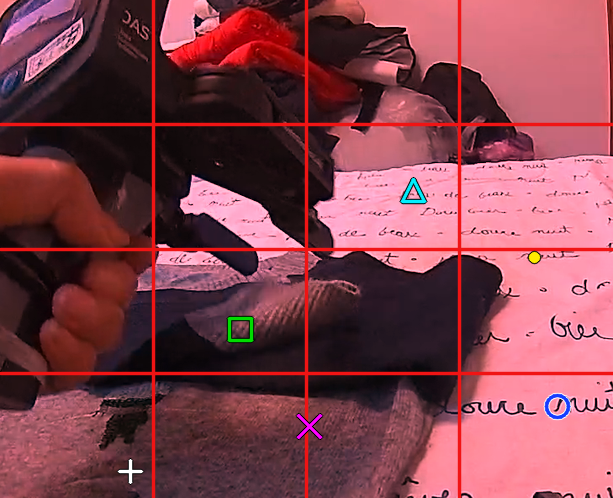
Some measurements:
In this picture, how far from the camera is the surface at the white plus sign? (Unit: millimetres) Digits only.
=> 242
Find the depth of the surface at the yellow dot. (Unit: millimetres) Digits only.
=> 428
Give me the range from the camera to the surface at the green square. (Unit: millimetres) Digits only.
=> 319
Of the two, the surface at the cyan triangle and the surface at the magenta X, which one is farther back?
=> surface at the cyan triangle
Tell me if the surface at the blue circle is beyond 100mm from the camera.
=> yes
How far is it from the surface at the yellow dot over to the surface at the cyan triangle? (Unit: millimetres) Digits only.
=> 257
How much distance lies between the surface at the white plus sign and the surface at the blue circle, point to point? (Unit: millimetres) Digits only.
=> 185
